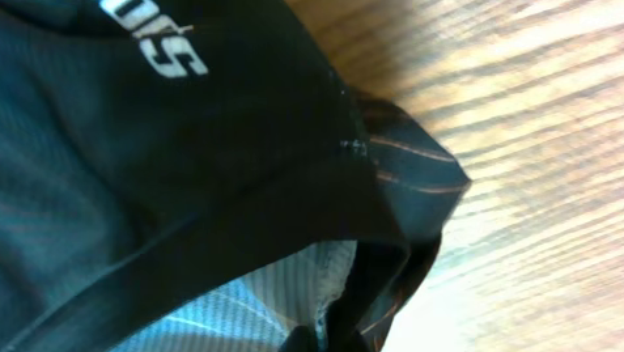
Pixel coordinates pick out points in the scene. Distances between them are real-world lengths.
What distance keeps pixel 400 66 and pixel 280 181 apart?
50mm

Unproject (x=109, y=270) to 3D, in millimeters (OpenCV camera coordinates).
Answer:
(-71, 33, 149)

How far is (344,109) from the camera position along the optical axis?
0.421 feet

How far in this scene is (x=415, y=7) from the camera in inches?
4.69

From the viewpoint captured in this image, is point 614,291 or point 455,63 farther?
point 614,291

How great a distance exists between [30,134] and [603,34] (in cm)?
17.5

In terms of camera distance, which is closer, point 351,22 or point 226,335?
point 351,22

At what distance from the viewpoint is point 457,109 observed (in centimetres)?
13.3

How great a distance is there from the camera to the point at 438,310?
0.17 metres

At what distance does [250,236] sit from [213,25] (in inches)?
2.45

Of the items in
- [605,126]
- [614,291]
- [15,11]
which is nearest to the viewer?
[15,11]

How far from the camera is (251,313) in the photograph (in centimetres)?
14.2

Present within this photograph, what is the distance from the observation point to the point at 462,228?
0.15m

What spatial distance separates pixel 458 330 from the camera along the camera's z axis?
179 millimetres

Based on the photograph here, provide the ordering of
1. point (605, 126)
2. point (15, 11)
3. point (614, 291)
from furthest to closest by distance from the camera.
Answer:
point (614, 291)
point (605, 126)
point (15, 11)

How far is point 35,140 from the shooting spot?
132 mm

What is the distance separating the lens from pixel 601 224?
15.6 cm

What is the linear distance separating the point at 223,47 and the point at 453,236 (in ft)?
0.34

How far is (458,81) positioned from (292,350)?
9.4 cm

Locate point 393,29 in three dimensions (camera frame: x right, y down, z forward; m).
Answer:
(0.023, -0.042, 0.122)

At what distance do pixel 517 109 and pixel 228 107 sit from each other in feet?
0.30

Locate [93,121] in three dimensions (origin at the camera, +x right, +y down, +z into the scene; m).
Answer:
(-0.065, -0.016, 0.129)
